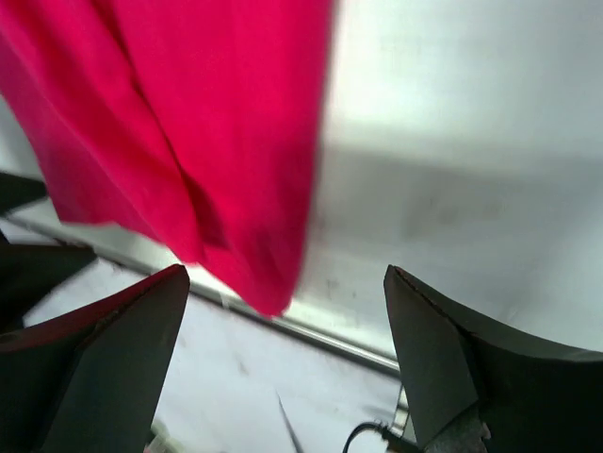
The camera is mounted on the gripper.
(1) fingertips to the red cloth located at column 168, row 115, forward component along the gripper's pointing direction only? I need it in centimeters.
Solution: 5.6 centimeters
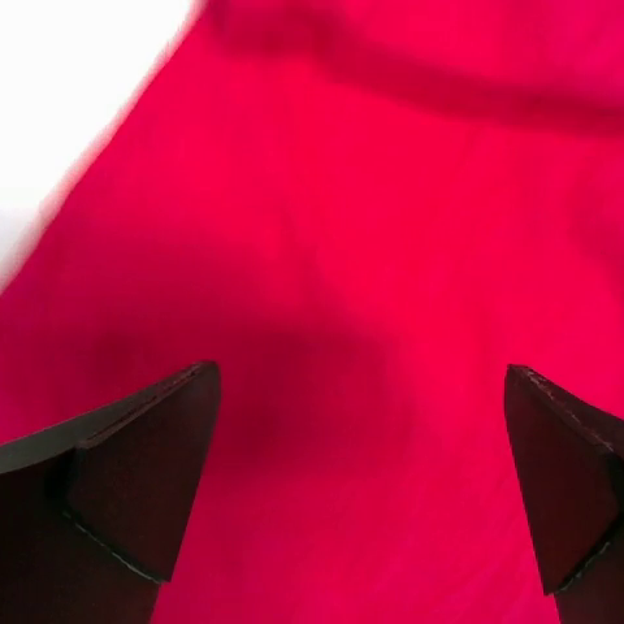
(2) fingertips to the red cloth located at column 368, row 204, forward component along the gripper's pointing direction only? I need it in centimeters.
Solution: 11.1 centimeters
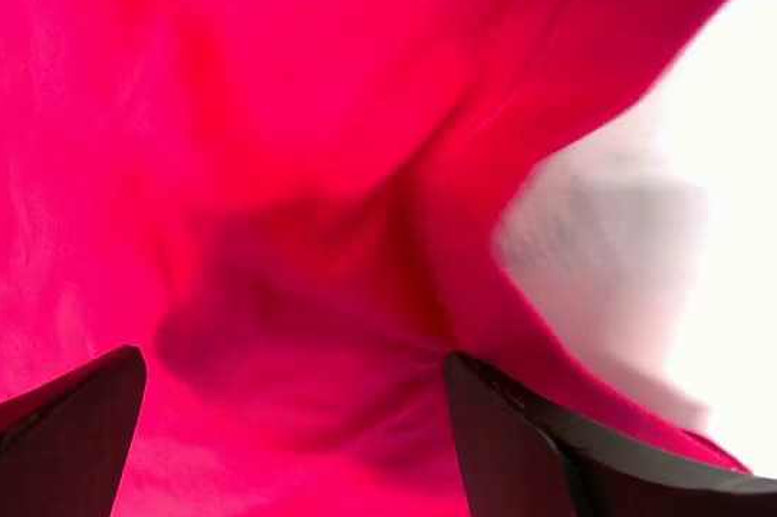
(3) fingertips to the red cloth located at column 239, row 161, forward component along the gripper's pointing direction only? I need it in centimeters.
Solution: 2.2 centimeters
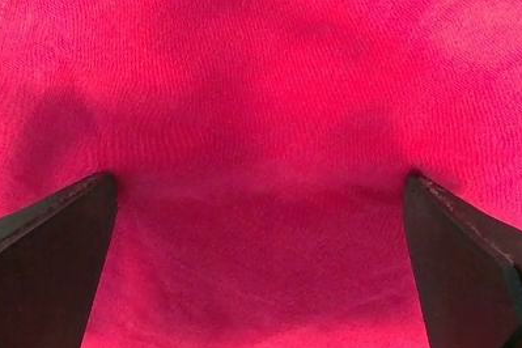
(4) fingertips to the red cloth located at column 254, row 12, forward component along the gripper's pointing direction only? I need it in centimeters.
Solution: 2.7 centimeters
